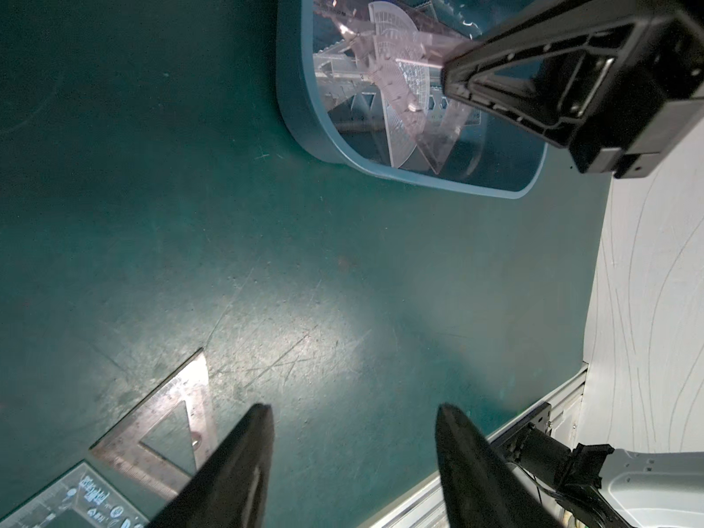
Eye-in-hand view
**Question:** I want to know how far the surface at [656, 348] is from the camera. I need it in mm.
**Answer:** It's about 586 mm away.

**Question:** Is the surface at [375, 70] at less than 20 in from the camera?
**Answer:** yes

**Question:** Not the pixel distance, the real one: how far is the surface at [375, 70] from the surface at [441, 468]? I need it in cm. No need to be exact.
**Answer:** 21 cm

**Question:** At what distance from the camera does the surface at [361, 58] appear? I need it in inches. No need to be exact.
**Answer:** It's 8 in away.

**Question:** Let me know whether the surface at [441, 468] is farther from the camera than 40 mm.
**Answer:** yes

